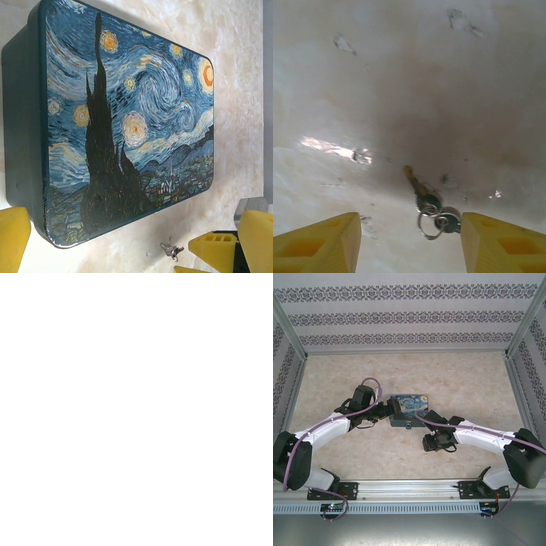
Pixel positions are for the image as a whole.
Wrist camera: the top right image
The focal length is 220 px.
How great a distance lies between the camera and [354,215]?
8.6cm

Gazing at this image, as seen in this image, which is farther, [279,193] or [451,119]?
[279,193]

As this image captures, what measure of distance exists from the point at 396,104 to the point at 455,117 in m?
0.028

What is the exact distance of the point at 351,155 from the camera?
0.115m

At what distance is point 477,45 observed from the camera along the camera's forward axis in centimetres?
9.3

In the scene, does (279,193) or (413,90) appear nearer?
(413,90)

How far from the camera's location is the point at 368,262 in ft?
0.436

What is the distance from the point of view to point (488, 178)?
0.108m

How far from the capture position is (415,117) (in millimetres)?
105

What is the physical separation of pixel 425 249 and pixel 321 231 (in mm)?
71

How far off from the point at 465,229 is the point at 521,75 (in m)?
0.067

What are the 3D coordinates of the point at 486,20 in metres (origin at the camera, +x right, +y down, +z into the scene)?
(0.031, -0.047, 0.090)

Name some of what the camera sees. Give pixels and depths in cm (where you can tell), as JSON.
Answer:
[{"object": "tabletop", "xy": [313, 85], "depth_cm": 10.8}, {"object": "thin ring", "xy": [425, 226]}]

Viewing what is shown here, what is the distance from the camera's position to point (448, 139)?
0.346 ft

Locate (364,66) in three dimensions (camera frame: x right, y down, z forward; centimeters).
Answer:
(-2.0, -3.2, 10.2)

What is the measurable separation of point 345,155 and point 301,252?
0.172ft

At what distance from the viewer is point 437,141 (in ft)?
0.350
